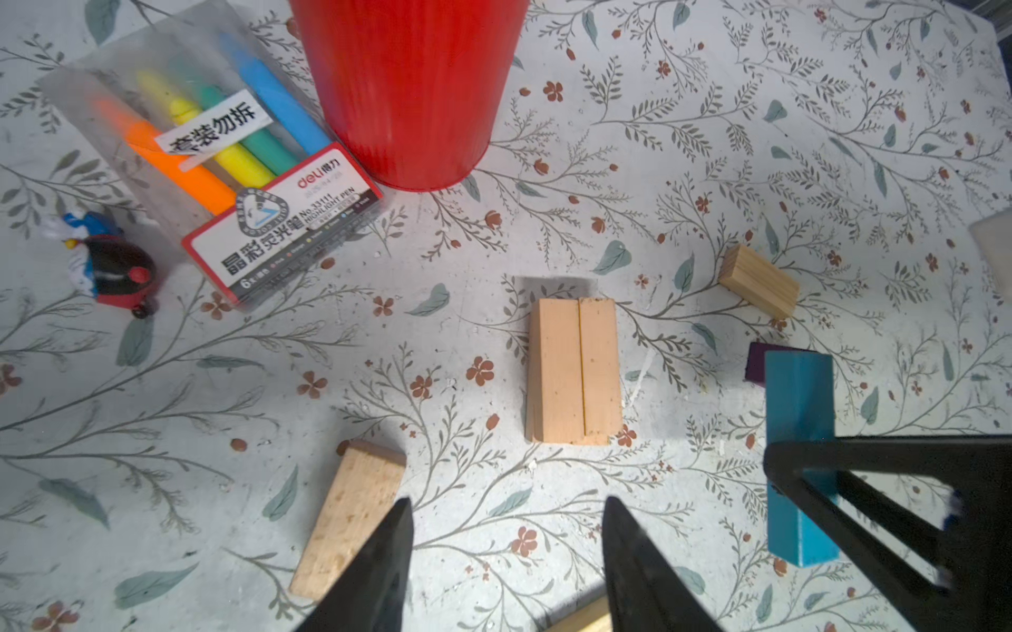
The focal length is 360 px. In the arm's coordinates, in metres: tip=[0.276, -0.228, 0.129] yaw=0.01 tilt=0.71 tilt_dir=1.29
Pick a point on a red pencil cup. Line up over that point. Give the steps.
Red pencil cup: at (409, 62)
Spot straight below the gripper: (452, 455)
Gap right in the image ≈ -0.033 m
Gap up in the image ≈ 0.148 m
Image right, in the arm's axes = (cos(yaw), sin(yaw)) = (cos(0.01), sin(0.01)) = (1.000, 0.010)
Image up, in the arm's axes = (-sin(yaw), cos(yaw)) = (-0.010, 1.000)
Move = gap right × image right + gap up × image up = -0.033 × (1.000, 0.010) + 0.148 × (-0.010, 1.000) = (-0.034, 0.148) m
New position = tip + move = (0.276, -0.228) + (-0.034, 0.148) = (0.242, -0.080) m
Length of the move = √((-0.034)² + 0.148²) = 0.152 m
Already lined up (within 0.02 m)? 0.152 ≥ 0.02, so no
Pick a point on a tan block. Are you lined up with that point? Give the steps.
Tan block: at (370, 472)
Spot straight below the gripper: (452, 455)
Gap right in the image ≈ -0.042 m
Gap up in the image ≈ -0.002 m
Image right, in the arm's axes = (cos(yaw), sin(yaw)) = (cos(0.01), sin(0.01)) = (1.000, 0.010)
Image up, in the arm's axes = (-sin(yaw), cos(yaw)) = (-0.010, 1.000)
Move = gap right × image right + gap up × image up = -0.042 × (1.000, 0.010) + (-0.002) × (-0.010, 1.000) = (-0.042, -0.002) m
New position = tip + move = (0.276, -0.228) + (-0.042, -0.002) = (0.234, -0.230) m
Length of the move = √((-0.042)² + (-0.002)²) = 0.042 m
Lined up (within 0.02 m)? 0.042 ≥ 0.02, so no
